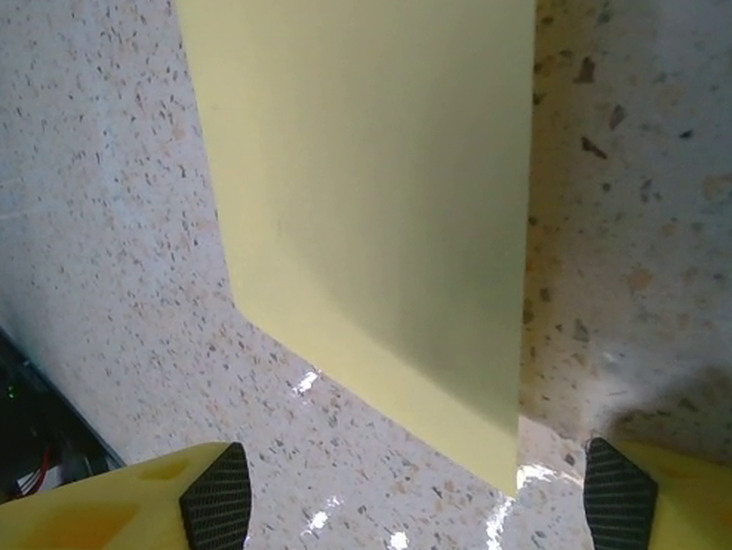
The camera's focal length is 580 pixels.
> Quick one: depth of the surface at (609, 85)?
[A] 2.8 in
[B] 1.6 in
A
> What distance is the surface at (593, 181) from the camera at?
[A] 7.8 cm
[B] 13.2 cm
A
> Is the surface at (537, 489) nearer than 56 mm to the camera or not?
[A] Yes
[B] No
B
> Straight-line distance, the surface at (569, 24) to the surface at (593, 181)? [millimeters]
21 mm
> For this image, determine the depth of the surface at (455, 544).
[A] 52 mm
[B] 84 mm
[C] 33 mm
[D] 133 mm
D
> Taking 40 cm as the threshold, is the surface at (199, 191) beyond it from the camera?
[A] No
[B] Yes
A
